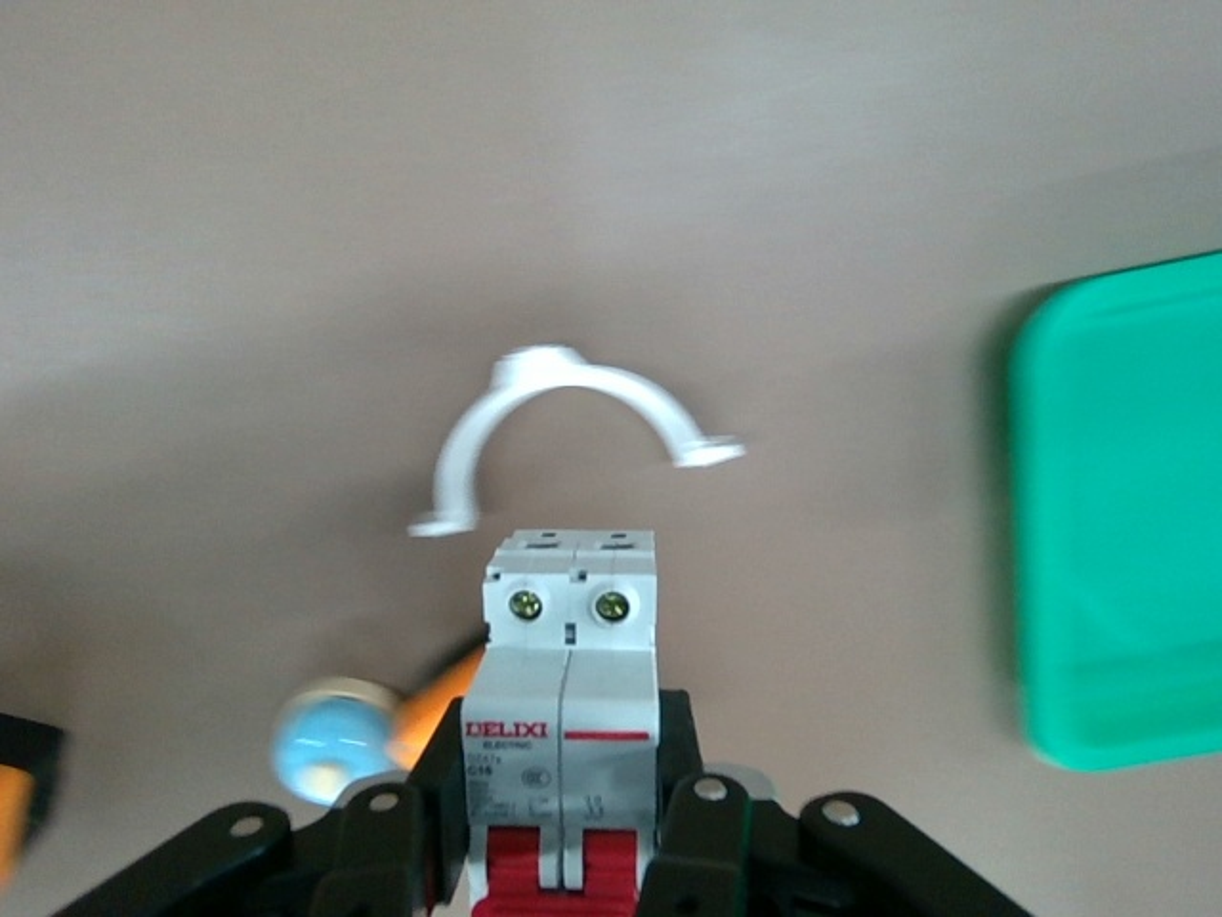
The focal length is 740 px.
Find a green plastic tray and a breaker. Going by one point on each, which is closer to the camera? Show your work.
Green plastic tray: pixel (1117, 358), depth ~ 35.2 cm
Breaker: pixel (562, 698), depth ~ 13.8 cm
Comparison: 13.8 < 35.2
Closer: breaker
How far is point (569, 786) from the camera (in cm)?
13.5
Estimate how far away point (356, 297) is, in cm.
33.3
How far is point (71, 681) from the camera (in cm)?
38.9
